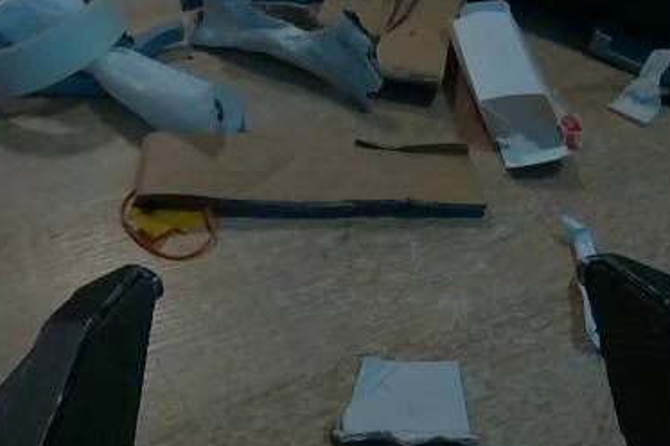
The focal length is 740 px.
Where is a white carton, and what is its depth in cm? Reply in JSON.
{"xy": [509, 83], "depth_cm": 33.7}
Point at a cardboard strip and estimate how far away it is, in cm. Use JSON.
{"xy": [304, 177], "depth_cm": 31.0}
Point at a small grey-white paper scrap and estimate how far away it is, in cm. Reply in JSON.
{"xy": [403, 403], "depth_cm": 23.2}
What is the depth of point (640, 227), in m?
0.30
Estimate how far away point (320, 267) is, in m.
0.28
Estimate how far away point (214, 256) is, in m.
0.29
